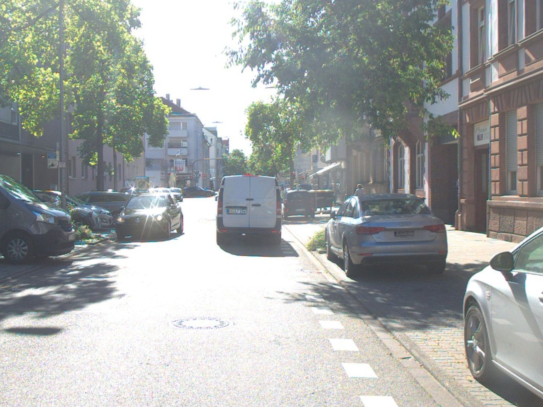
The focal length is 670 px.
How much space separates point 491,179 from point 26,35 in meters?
16.1

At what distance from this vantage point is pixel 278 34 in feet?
52.0

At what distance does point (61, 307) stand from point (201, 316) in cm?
209

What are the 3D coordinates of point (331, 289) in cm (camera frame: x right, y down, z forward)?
(95, 131, 1083)

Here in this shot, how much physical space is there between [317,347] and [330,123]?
9.81 metres

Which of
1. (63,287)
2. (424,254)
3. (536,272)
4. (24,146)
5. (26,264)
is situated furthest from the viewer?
(24,146)

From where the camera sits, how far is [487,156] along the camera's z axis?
2289 centimetres

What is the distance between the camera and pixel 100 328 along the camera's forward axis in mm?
7362

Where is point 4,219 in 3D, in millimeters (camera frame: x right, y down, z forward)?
(-5709, 335, 14022)

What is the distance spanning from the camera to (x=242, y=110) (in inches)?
1647

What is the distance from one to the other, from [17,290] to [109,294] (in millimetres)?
1732

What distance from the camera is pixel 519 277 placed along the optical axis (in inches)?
197

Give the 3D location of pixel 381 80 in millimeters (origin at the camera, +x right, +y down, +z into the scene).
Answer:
(2720, -2893, 16724)

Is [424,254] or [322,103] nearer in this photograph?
[424,254]

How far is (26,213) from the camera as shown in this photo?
14.1 m

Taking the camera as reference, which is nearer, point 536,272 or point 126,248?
point 536,272

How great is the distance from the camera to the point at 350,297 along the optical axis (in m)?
10.0

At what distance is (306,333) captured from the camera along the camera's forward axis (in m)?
7.32

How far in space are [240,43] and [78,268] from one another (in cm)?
706

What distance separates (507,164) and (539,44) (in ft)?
12.3

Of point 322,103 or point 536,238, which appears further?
point 322,103

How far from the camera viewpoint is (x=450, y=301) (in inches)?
371

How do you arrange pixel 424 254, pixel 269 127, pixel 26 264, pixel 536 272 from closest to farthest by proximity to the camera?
1. pixel 536 272
2. pixel 424 254
3. pixel 26 264
4. pixel 269 127
